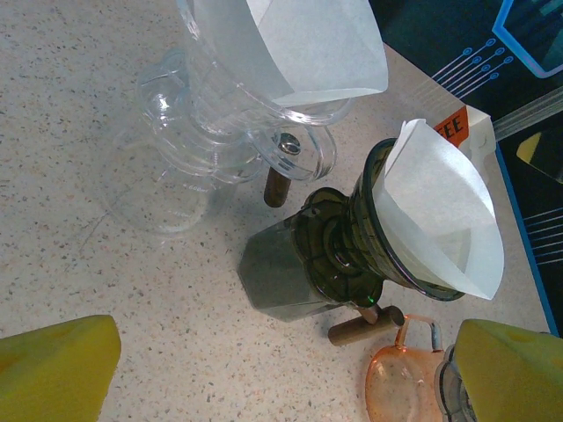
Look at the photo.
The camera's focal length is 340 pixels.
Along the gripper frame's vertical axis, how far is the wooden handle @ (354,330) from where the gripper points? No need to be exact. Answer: Down by 16 cm.
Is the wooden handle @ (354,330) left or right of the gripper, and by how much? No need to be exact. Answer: Right by 6 cm.
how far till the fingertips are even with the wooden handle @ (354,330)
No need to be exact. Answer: ~16 cm.
